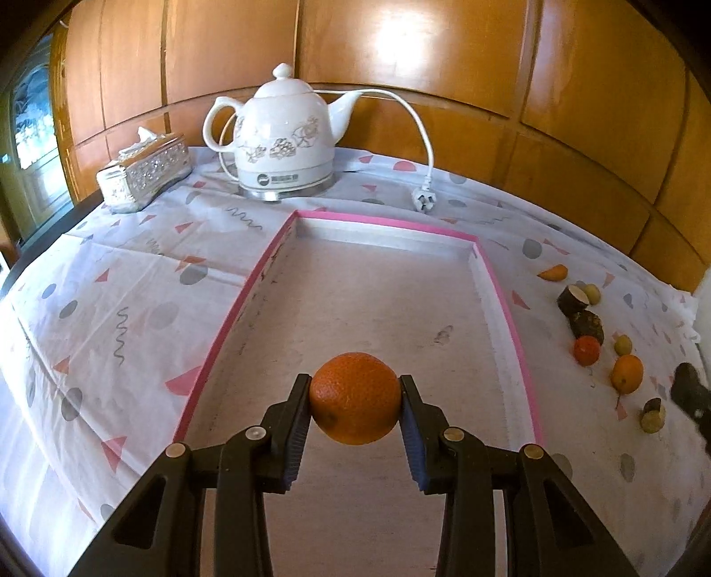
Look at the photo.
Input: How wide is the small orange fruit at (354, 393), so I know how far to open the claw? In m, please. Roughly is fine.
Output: approximately 0.03 meters
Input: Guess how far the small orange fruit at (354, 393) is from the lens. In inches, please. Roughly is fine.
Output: approximately 4 inches
